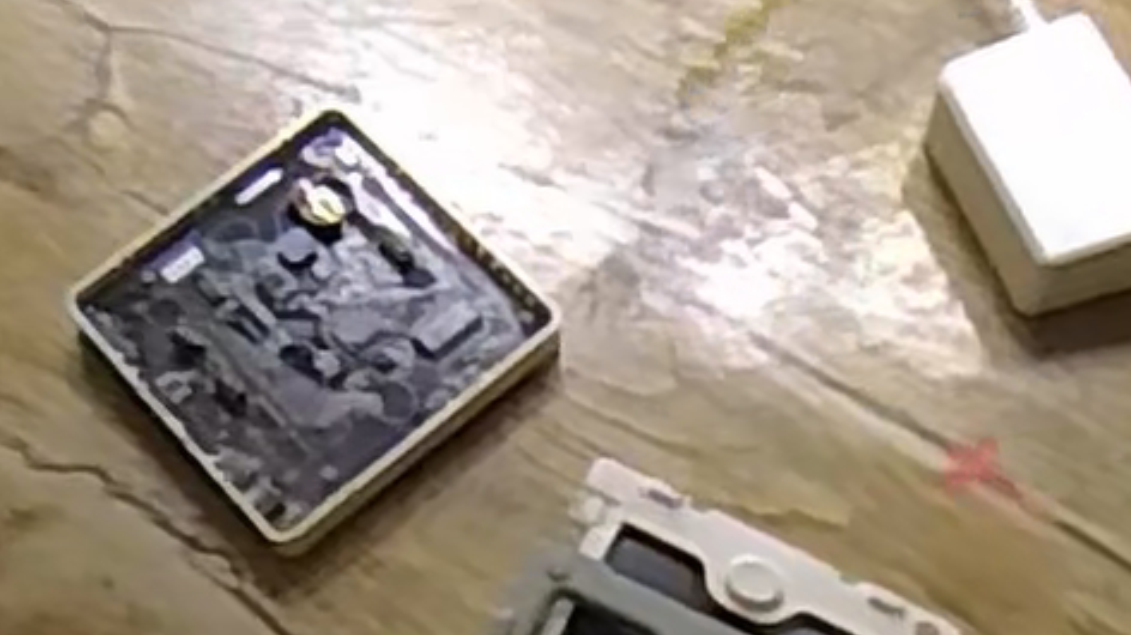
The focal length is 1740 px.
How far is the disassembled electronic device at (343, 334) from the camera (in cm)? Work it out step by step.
Endpoints: (170, 445), (457, 218)
Actual span ~ 8.8 cm
Span in the image = sqrt((457 - 170)**2 + (445 - 218)**2) = 366 px
Depth = focal length * actual span / span in the image = 1740 * 8.8 / 366 = 41.8 cm
